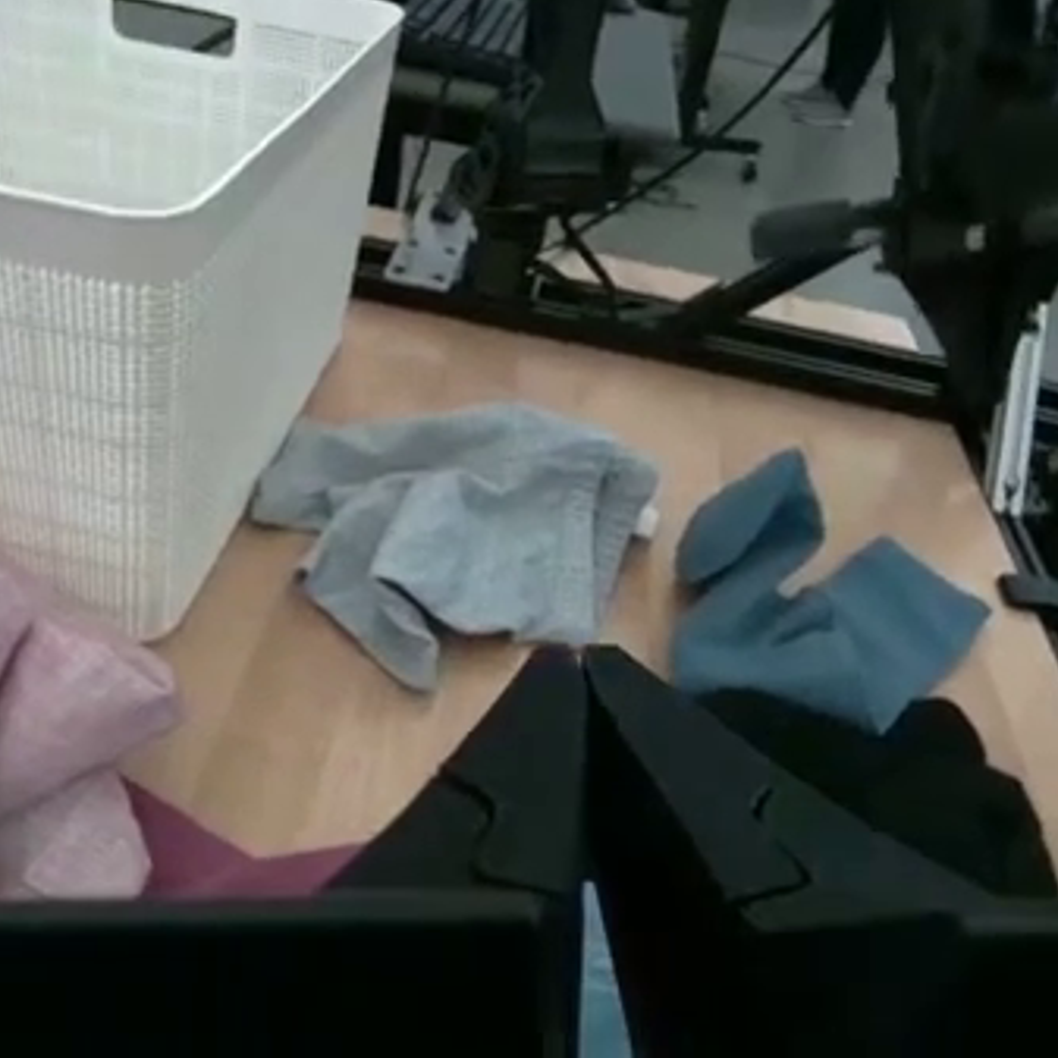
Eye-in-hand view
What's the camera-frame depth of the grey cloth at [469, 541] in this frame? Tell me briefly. The grey cloth at [469, 541] sits about 50.7 cm away.
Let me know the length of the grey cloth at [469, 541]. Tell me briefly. close to 18.5 cm
